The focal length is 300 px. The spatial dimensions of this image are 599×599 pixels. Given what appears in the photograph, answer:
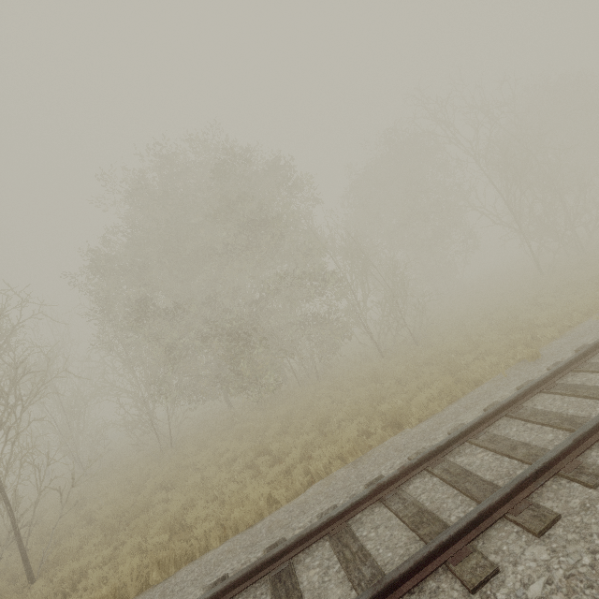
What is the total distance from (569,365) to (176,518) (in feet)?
34.2

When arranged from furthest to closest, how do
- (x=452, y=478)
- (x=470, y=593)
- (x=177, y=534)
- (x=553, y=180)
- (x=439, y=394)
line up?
1. (x=553, y=180)
2. (x=439, y=394)
3. (x=177, y=534)
4. (x=452, y=478)
5. (x=470, y=593)

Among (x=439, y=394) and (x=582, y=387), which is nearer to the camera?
(x=582, y=387)

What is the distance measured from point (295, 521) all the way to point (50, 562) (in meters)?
8.22

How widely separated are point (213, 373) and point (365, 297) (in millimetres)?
10299

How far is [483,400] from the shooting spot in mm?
7012

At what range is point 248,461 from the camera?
393 inches

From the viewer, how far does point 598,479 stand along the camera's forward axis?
362cm

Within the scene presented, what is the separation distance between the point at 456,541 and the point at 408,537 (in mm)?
690

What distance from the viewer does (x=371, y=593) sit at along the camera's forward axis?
10.6ft

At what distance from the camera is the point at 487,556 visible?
335 cm

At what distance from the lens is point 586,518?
331 centimetres

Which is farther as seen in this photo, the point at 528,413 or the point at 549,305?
the point at 549,305

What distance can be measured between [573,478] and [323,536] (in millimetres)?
3485

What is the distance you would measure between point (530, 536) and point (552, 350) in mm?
6393

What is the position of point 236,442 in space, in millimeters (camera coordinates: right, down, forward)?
(-2394, 5410, 11352)

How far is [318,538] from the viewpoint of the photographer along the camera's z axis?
4.59 m

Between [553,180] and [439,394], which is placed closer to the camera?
[439,394]

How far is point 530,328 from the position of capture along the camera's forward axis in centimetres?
1060

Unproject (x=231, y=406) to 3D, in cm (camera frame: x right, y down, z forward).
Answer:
(-428, 676, 1891)

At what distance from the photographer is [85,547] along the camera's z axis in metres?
8.46

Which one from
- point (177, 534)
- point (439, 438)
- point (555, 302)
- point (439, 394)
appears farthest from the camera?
point (555, 302)

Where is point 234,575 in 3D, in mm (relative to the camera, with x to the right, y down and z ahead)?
(-944, 4001, 4348)
